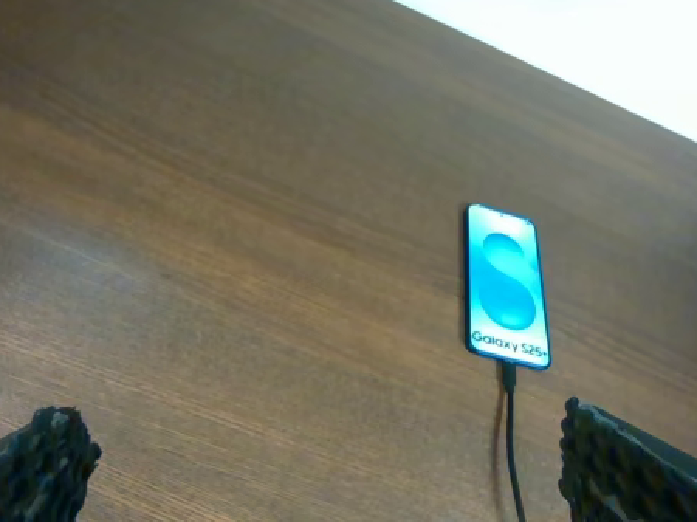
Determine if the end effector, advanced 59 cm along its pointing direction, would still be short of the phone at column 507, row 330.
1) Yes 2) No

2

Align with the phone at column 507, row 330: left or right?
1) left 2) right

2

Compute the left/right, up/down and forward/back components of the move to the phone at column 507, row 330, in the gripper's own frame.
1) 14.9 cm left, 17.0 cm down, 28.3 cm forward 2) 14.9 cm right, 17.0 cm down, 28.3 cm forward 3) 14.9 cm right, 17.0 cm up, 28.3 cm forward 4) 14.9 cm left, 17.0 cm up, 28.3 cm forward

2

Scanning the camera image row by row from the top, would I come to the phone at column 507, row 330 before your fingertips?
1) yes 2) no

1

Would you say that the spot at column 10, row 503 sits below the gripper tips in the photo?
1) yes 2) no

1

